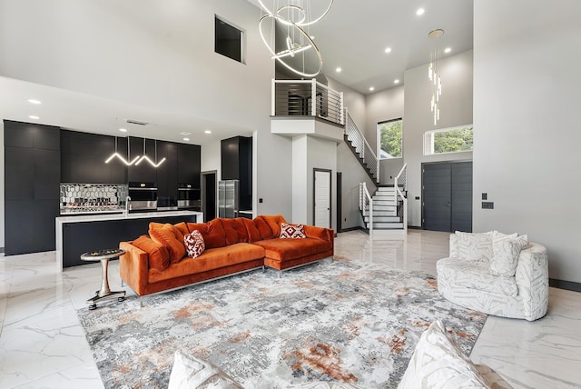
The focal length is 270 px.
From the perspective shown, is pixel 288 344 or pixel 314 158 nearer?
pixel 288 344

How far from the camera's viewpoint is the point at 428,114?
9.07 m

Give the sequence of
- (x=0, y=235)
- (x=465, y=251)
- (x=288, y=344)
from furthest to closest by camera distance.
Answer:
(x=0, y=235), (x=465, y=251), (x=288, y=344)

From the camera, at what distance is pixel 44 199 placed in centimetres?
601

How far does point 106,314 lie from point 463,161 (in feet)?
31.3

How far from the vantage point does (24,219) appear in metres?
5.79

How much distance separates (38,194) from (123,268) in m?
4.02

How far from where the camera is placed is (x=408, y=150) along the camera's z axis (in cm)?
952

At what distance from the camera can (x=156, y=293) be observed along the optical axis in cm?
342

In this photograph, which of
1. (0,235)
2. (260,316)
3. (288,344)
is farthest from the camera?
(0,235)

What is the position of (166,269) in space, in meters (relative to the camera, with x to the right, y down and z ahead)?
(-1.60, 0.97, 3.46)

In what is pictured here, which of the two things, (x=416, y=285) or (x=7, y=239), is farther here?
(x=7, y=239)

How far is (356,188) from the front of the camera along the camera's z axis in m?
9.56

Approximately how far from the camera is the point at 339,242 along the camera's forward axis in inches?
287

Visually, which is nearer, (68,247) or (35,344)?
(35,344)

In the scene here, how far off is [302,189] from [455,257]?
420cm

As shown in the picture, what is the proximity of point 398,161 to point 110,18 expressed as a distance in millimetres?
9544

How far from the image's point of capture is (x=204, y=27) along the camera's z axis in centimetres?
551

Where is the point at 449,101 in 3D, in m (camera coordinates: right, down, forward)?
(5.17, -3.02, 8.71)

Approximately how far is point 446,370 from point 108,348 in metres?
2.73

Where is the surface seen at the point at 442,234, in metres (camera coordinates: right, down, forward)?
(4.69, 1.24, 8.27)

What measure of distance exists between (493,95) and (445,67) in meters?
5.36

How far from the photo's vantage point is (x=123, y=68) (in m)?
4.47
